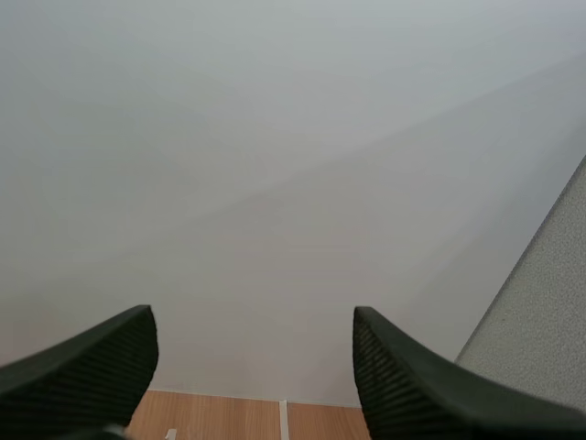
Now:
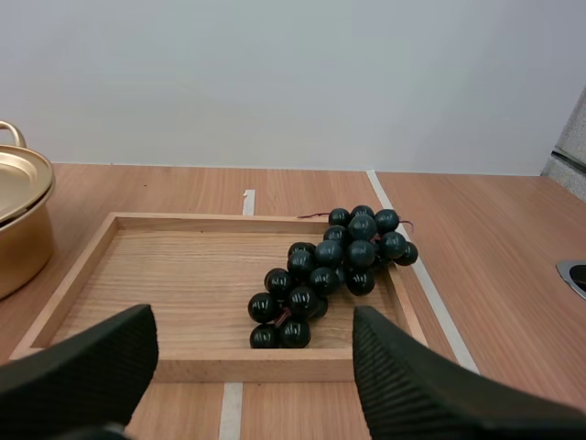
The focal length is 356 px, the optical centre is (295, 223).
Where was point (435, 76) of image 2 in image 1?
[339, 348]
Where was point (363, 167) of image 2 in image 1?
[276, 397]
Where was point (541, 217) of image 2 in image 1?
out of view
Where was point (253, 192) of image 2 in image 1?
[174, 432]
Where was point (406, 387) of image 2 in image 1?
on the gripper
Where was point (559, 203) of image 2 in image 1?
out of view
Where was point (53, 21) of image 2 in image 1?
[21, 292]
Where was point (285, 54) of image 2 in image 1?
[218, 327]
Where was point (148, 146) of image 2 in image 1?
hidden
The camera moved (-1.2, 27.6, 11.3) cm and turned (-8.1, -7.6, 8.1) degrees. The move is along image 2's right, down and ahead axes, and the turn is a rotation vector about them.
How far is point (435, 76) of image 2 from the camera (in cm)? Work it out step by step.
Same point in image 1: (339, 348)
Lens distortion: small
Corrected for the turn = (339, 348) rotated by (8.1, 7.6, -8.1) degrees = (399, 286)
Parallax in y = 286 - 76 = 210 px
Pixels from centre = 286 - 223 = 63 px
Depth = (focal length · move down - pixels from centre · move ahead) / parallax = (356 · 27.6 - 63 · 11.3) / 210 = (9825.6 - 711.9) / 210 = 9113.7 / 210 = 43.4 cm
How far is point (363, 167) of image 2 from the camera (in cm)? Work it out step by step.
Same point in image 1: (276, 397)
Lens distortion: small
Corrected for the turn = (276, 397) rotated by (8.1, 7.6, -8.1) degrees = (343, 337)
Parallax in y = 337 - 167 = 170 px
Pixels from centre = 337 - 223 = 114 px
Depth = (focal length · move down - pixels from centre · move ahead) / parallax = (356 · 27.6 - 114 · 11.3) / 170 = (9825.6 - 1288.2) / 170 = 8537.4 / 170 = 50.2 cm
